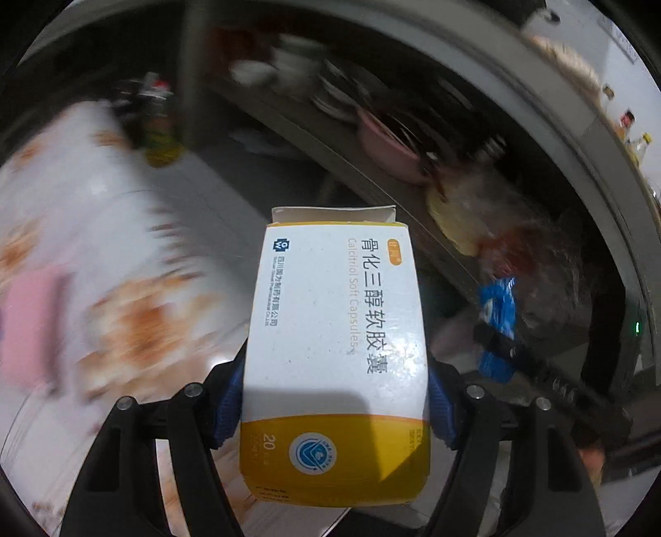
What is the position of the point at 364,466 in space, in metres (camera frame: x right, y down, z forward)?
(0.011, 0.062, 0.067)

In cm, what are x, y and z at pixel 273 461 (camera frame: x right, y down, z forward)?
(-1.9, 6.2, 6.8)

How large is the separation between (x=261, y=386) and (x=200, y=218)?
0.774 m

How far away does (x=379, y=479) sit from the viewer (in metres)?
0.065

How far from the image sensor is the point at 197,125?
731mm

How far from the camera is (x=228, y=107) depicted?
77.0cm

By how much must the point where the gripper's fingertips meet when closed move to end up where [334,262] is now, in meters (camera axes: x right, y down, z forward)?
(0.002, -0.042, -0.024)

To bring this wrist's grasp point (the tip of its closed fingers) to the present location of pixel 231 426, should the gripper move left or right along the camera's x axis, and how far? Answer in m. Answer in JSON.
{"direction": "left", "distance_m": 0.033}

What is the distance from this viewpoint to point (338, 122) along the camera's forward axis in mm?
566

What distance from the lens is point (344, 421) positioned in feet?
0.249

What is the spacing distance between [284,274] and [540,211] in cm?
49.8

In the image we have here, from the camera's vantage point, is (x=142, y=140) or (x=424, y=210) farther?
(x=142, y=140)

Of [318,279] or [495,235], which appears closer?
[318,279]

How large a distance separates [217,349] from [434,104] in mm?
746

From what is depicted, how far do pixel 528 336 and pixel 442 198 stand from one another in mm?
407

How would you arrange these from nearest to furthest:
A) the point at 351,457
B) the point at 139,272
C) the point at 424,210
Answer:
the point at 351,457
the point at 139,272
the point at 424,210

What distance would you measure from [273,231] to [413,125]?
0.541m

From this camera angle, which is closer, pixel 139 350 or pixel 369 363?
pixel 369 363

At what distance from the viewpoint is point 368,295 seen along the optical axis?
0.325 ft

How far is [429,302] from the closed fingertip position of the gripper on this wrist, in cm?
77.5

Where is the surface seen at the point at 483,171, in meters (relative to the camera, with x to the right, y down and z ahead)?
(0.323, -0.224, 0.430)

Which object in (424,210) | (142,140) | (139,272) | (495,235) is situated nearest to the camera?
(139,272)

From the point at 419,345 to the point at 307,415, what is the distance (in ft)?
0.158

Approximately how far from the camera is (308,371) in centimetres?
8.5

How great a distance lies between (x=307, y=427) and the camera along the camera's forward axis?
0.245 ft

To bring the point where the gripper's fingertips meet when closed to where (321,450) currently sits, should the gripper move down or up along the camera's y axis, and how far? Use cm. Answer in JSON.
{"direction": "down", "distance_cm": 2.2}

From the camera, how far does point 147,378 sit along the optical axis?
5.26 inches
